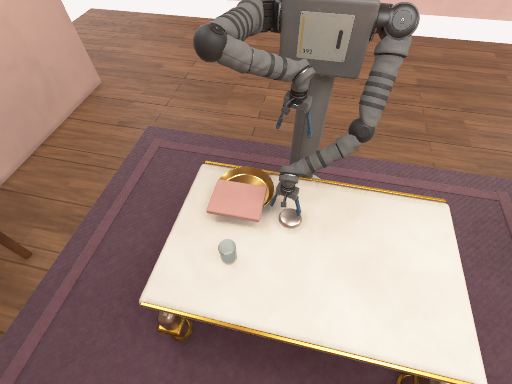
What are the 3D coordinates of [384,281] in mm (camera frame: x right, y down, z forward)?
(550, 383, 1208)

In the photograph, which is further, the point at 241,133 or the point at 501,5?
the point at 501,5

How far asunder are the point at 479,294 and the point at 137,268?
1.991m

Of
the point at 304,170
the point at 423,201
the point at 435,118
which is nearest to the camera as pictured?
the point at 304,170

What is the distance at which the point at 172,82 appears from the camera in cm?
293.9

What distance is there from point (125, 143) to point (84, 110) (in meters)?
0.691

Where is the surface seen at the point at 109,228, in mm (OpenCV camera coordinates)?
(-977, 243, 1883)

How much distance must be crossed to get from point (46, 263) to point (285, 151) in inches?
71.23

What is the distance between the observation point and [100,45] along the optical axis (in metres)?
3.442

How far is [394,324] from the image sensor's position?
1.106 meters

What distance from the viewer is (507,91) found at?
2761mm

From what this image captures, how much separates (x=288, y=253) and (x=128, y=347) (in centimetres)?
97.8

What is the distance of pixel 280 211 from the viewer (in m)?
1.429

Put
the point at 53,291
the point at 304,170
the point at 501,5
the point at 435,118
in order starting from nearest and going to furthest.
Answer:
1. the point at 304,170
2. the point at 53,291
3. the point at 435,118
4. the point at 501,5

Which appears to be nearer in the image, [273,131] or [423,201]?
[423,201]

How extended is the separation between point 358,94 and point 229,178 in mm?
1902

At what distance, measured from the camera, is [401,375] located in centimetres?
136.3

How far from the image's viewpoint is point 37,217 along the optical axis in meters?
1.963

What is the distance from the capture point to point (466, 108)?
2.612 meters

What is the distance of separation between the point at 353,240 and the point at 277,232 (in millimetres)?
358

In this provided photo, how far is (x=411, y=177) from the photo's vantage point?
2114 millimetres

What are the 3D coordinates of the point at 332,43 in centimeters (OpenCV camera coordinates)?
(27.3, -53.0, 100.8)

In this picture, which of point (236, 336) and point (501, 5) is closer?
point (236, 336)
